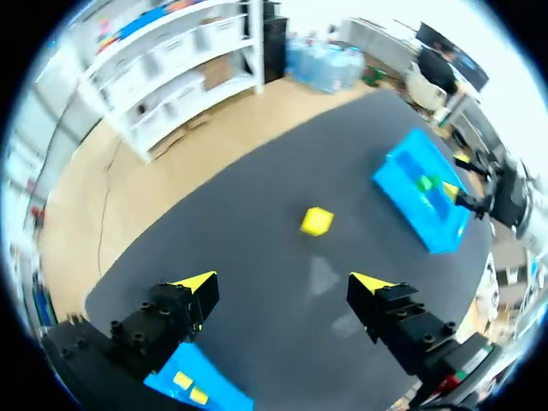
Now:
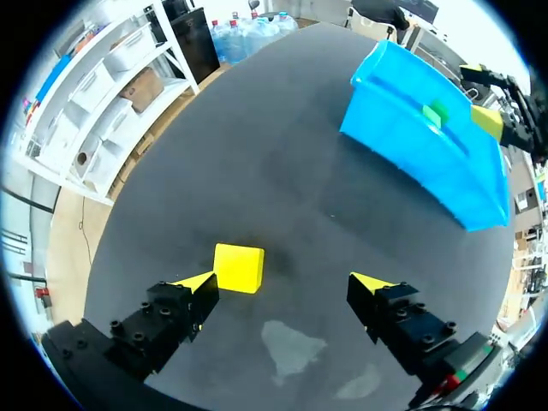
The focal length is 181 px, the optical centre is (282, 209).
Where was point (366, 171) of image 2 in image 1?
[381, 201]
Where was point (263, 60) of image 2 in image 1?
[344, 114]
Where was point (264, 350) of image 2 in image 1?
[310, 274]
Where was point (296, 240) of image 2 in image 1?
[342, 220]
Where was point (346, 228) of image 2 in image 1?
[365, 223]
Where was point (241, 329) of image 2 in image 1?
[303, 257]
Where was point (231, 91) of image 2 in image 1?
[324, 131]
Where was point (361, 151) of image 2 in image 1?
[381, 191]
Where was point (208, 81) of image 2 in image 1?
[271, 87]
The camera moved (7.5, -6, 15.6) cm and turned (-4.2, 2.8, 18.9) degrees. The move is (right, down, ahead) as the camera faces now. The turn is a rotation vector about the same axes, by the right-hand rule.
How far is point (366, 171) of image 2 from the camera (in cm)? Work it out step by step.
Match in image 1: (381, 201)
Lens distortion: too large to triangulate
Depth by eye ≈ 16.2 cm
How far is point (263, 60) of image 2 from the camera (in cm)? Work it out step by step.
Match in image 1: (344, 114)
Lens distortion: too large to triangulate
Depth by eye ≈ 20.7 cm
